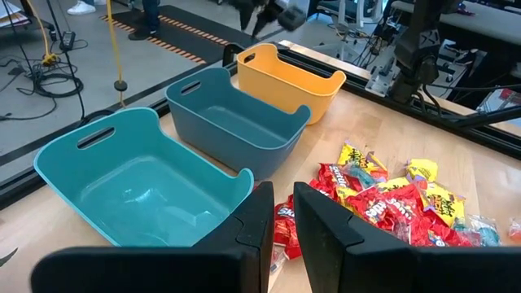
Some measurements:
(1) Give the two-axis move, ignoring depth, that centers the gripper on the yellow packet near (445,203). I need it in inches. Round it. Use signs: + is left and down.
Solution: (-11, 6)
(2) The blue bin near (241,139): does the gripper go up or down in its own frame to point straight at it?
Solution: down
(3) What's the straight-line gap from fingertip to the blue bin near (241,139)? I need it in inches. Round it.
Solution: 9
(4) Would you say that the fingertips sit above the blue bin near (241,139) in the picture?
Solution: no
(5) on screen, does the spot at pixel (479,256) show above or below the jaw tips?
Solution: below
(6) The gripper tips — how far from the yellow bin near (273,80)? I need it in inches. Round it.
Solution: 16
